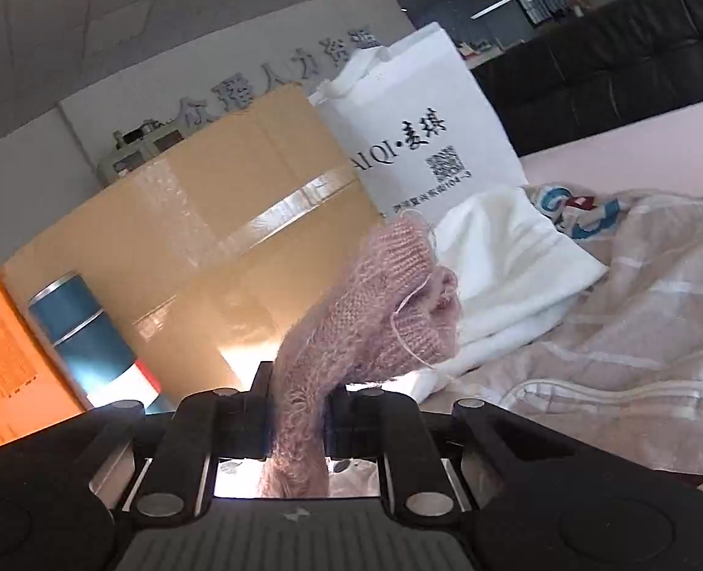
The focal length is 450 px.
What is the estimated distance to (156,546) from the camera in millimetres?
47

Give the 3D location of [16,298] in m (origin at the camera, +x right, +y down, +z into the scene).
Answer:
(-0.354, 0.018, 0.394)

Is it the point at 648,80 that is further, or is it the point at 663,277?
the point at 648,80

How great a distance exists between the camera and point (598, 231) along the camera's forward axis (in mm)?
328

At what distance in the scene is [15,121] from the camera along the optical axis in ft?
9.720

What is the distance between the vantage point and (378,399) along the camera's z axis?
0.101m

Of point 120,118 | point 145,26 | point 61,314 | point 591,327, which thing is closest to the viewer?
point 591,327

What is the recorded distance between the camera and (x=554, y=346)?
0.806 feet

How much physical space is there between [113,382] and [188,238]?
0.573 ft

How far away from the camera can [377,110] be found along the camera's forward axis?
0.579 meters

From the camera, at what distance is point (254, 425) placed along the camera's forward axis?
96 millimetres

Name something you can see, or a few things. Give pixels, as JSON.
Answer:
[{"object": "pink sweater", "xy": [371, 301]}]

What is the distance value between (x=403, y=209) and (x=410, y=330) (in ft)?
1.878

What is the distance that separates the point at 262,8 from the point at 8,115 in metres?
2.820

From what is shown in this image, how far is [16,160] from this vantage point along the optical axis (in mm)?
3076

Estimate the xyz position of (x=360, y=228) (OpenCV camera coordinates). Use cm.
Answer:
(1.1, -6.8, 54.1)

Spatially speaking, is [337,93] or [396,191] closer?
[337,93]

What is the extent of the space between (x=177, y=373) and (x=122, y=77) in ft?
13.711
